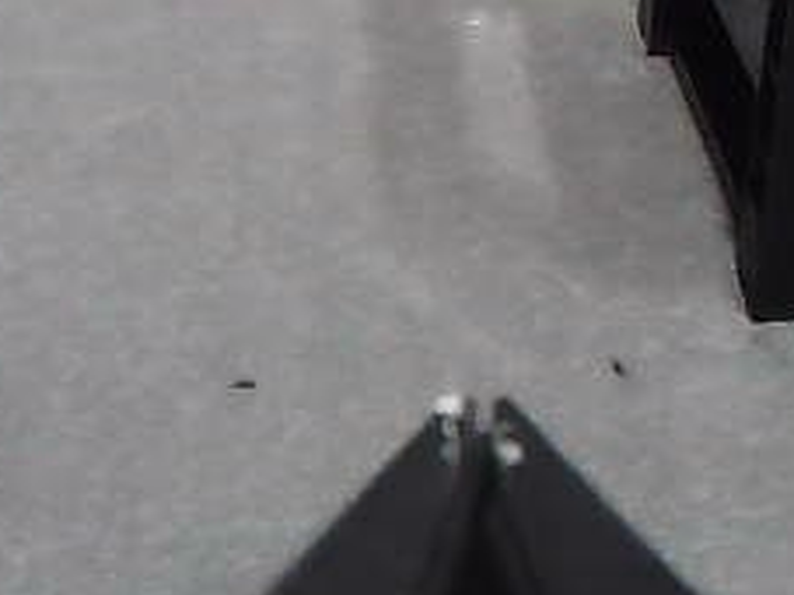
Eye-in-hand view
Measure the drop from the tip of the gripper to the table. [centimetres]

11.2 cm

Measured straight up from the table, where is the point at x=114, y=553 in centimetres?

0.0 cm

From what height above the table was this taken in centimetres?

20.8 cm

